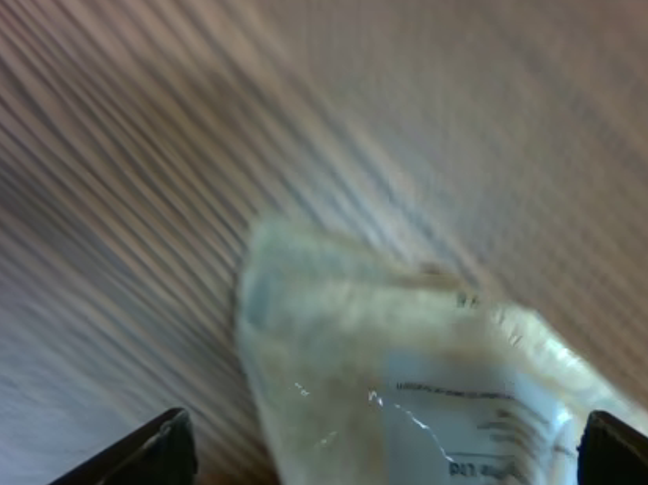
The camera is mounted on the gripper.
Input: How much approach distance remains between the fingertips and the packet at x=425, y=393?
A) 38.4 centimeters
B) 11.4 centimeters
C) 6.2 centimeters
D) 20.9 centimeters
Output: C
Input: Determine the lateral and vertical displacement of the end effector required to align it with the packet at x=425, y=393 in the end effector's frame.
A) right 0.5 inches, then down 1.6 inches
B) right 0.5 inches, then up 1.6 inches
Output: A
